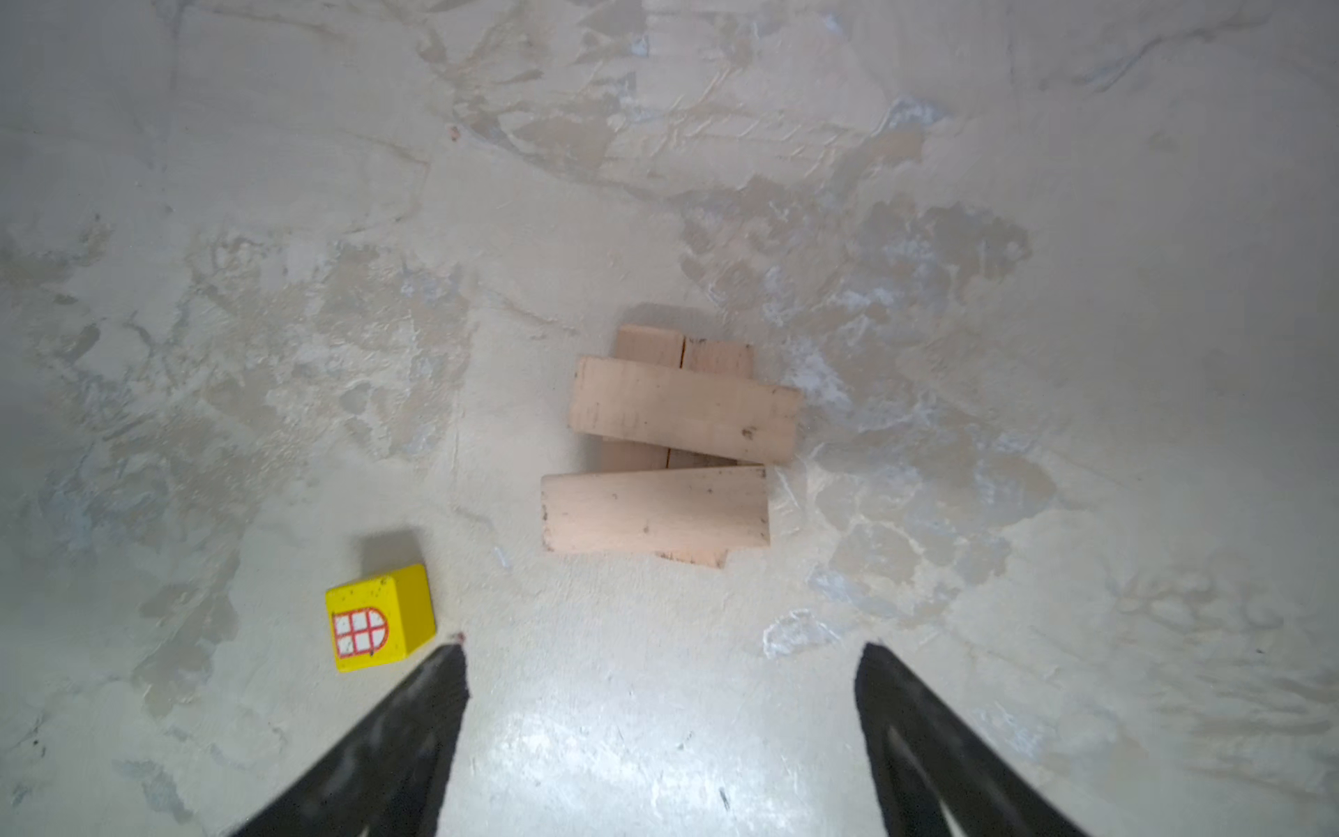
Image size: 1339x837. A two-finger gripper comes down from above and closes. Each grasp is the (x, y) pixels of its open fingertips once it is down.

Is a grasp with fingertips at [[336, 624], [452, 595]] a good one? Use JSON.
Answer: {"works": true}

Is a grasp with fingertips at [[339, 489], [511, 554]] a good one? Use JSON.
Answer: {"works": false, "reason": "misses"}

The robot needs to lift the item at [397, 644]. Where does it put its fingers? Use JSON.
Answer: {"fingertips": [[310, 573], [478, 652]]}

